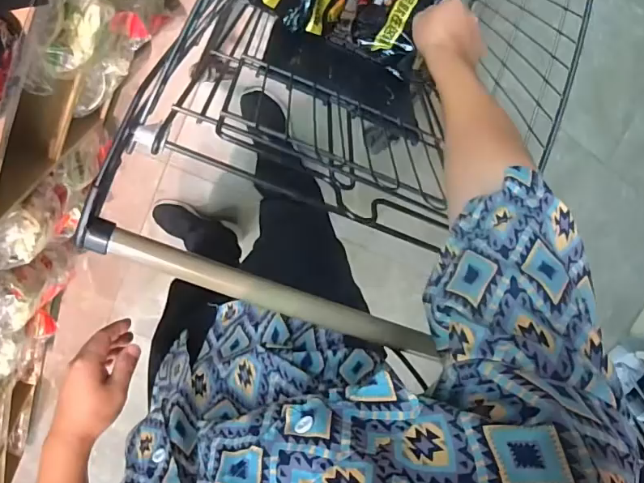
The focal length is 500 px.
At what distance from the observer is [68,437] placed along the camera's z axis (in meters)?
0.42

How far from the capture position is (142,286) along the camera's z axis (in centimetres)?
153.9

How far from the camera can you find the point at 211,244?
4.187ft

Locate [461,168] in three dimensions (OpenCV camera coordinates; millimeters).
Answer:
(129, -66, 443)

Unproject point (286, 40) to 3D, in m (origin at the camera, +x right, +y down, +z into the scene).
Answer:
(-0.043, -0.275, 0.642)

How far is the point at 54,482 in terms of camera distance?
40.3 cm

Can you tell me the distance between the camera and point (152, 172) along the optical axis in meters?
1.34

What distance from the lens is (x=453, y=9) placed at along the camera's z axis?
0.54m

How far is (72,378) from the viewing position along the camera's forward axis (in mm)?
458

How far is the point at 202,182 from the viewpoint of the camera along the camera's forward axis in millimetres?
1362

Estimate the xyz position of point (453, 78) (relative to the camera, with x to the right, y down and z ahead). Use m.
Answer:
(0.139, -0.167, 0.486)

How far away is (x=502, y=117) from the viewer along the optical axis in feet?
1.49
